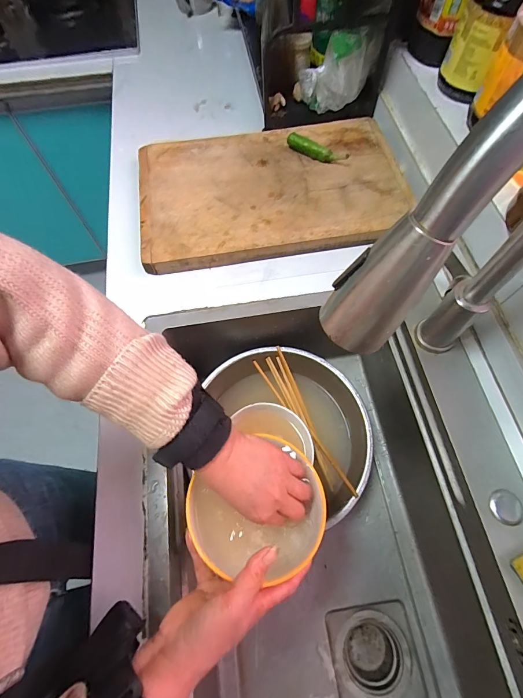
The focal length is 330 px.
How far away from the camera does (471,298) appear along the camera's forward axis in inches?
15.05

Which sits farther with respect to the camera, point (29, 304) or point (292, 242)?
point (292, 242)

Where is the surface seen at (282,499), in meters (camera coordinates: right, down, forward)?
(0.020, 0.147, 0.323)

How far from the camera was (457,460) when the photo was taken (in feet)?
1.401

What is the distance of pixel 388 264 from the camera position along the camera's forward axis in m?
0.199

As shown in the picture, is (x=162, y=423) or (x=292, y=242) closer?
(x=162, y=423)

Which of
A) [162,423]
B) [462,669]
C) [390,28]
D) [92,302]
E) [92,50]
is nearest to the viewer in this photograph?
[92,302]

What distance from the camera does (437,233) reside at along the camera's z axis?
17.4cm

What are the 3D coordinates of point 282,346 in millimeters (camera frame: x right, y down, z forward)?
(36, -3, 573)

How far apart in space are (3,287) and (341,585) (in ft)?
1.975

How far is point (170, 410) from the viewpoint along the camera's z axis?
0.877 feet

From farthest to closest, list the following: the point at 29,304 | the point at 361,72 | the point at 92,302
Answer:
the point at 361,72 → the point at 92,302 → the point at 29,304

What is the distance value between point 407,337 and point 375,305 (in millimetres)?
311

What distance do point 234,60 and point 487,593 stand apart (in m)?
1.204

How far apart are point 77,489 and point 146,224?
428mm

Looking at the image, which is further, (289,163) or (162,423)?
(289,163)

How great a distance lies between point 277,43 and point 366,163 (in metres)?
0.280

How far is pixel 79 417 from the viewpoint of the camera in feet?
4.491

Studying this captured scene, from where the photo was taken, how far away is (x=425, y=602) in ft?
1.702

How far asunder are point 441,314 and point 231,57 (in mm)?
916

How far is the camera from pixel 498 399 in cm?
45.6

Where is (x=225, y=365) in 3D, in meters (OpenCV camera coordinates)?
(-0.060, 0.028, 0.562)

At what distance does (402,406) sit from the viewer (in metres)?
0.618
